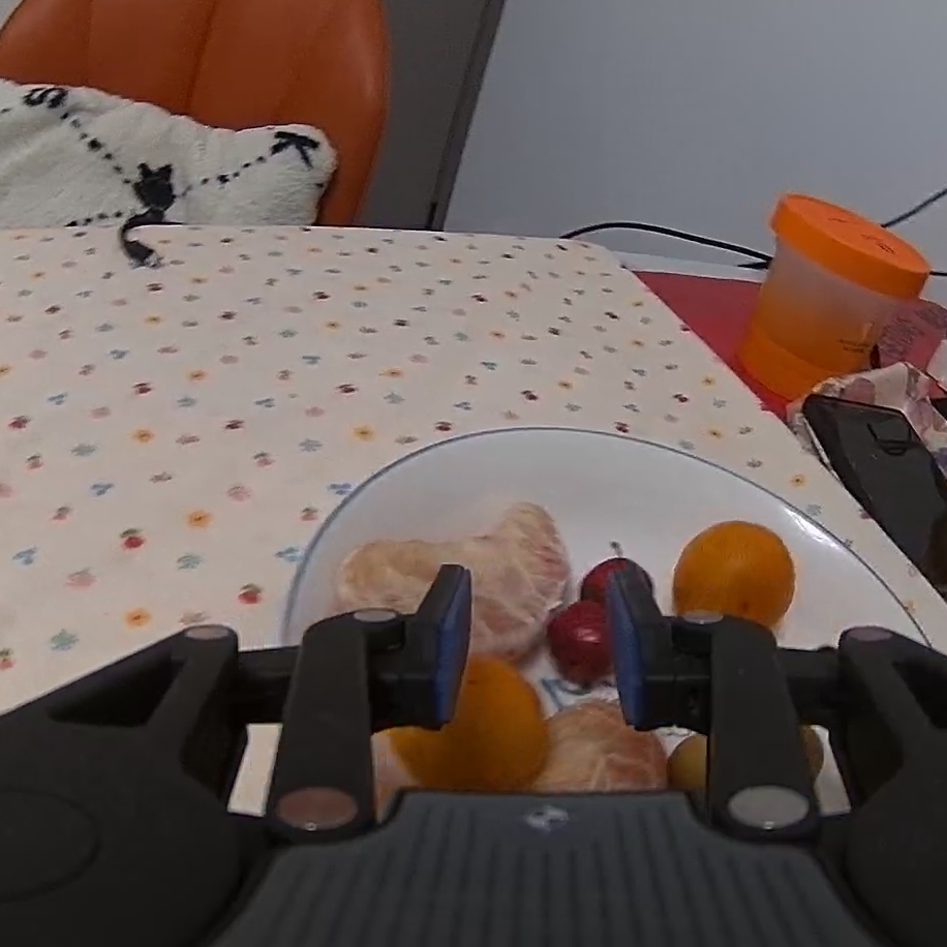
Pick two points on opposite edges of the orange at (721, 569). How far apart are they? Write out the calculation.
Physical size ≈ 4.0 cm
Opposite edges: (677, 563), (794, 580)
Apparent size = sqrt((794 - 677)^2 + (580 - 563)^2) = 118 px
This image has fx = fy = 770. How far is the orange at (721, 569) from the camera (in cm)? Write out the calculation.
Distance from the camera = focal length * physical size / apparent size = 770 * 4.0 / 118 = 26.1 cm
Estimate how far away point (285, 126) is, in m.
0.711
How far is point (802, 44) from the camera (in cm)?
95.2
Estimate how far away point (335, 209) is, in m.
0.748
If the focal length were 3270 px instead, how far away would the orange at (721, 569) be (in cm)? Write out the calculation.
Distance from the camera = focal length * physical size / apparent size = 3270 * 4.0 / 118 = 110.8 cm
